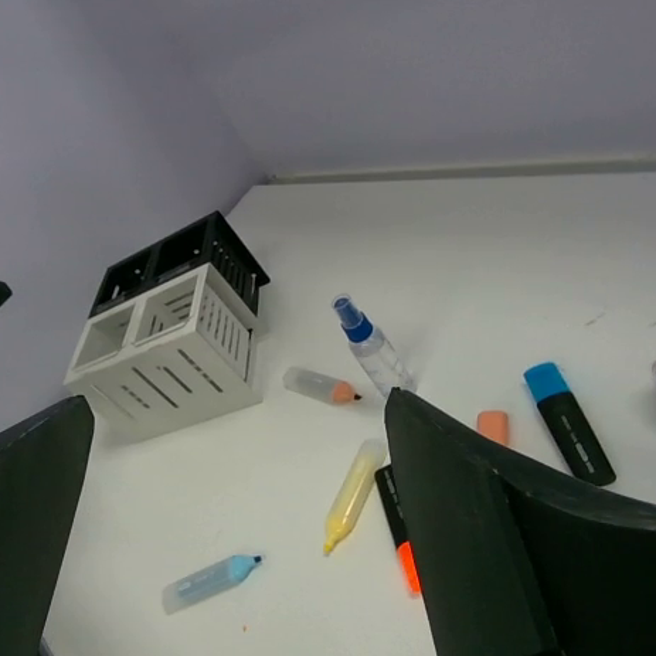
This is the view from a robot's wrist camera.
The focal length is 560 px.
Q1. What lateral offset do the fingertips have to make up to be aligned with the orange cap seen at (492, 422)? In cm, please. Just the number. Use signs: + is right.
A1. +18.7

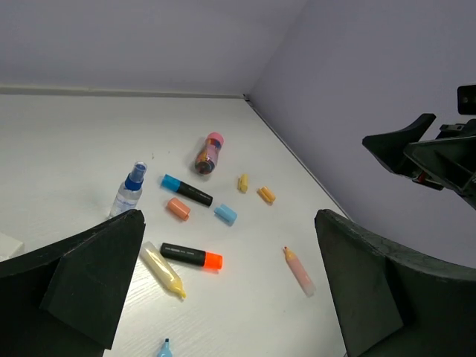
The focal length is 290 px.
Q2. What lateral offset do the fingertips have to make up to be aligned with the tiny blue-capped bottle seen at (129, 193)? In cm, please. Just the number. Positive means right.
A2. -14.7

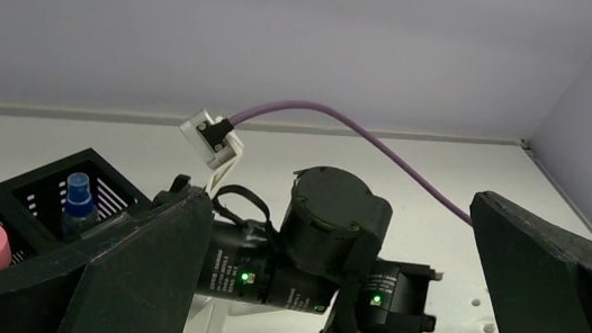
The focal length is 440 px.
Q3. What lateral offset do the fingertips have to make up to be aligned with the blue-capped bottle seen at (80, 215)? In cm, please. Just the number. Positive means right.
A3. -25.4

